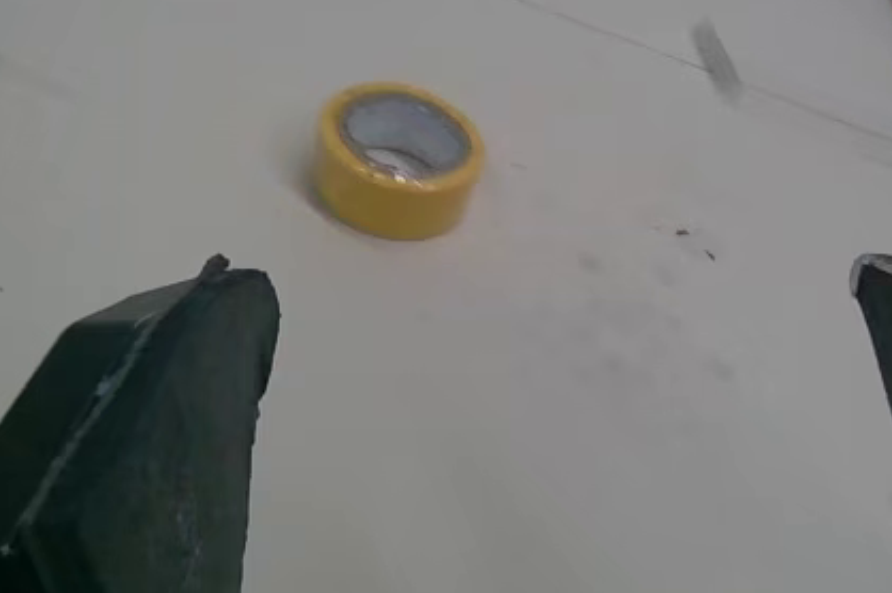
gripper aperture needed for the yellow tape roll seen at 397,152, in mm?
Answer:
45
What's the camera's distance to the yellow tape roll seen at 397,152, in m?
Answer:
0.247
